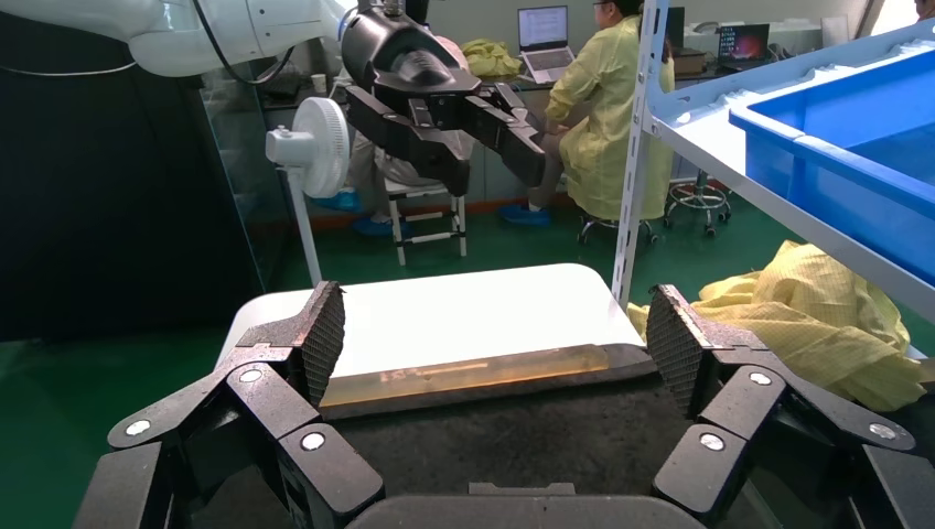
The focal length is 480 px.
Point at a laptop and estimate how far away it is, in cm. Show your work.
Position in the image: (534, 41)
Edges: (521, 47), (567, 41)
Size in pixels = sqrt((567 - 521)^2 + (47 - 41)^2) = 46 px
True size: about 25.0 cm
Depth = focal length * true size / size in pixels = 480 * 25.0 / 46 = 260.9 cm
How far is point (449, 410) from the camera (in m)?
0.535
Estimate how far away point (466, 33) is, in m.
2.631
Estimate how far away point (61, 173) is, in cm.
154.6
